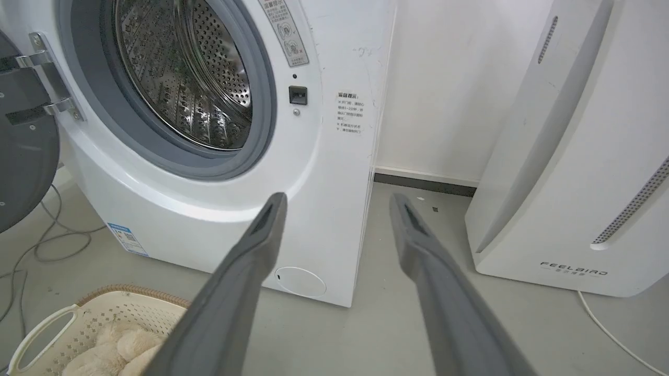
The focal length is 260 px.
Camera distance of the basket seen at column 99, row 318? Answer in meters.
Roughly 0.461 meters from the viewpoint.
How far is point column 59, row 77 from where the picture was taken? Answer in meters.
0.385 meters.
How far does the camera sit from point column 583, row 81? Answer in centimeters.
38.6 centimeters, roughly.
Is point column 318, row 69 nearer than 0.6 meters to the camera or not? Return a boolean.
True
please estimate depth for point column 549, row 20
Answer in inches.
Somewhere near 17.9 inches.
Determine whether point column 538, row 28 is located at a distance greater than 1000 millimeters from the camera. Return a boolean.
False
